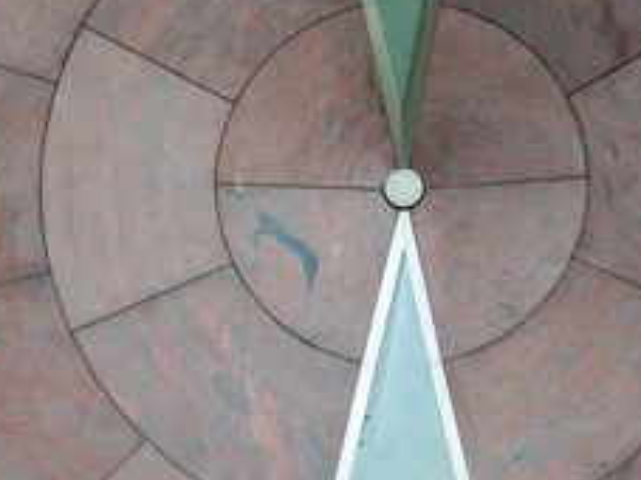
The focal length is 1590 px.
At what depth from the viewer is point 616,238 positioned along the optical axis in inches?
404

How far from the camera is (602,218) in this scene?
10311 mm

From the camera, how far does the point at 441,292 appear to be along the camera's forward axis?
10.4 metres

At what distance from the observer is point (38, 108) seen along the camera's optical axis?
33.3 feet

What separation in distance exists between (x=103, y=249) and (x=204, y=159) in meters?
0.89

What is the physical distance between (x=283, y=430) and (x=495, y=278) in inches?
66.9

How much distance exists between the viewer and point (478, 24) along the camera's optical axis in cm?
1047

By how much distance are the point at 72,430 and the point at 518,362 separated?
2851mm

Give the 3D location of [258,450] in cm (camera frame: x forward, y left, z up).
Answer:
(1010, 39, -133)

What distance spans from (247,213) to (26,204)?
4.64 ft

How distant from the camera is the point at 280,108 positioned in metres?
10.5

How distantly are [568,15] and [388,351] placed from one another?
2.50 meters

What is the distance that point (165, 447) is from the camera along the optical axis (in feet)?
32.9

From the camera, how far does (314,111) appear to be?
10587mm

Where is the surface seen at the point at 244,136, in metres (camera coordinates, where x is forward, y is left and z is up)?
(10.51, 0.50, 0.68)

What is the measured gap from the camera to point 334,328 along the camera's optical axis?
34.0 ft

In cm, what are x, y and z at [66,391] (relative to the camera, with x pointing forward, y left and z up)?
(1004, 158, -94)

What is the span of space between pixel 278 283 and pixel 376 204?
0.86 m
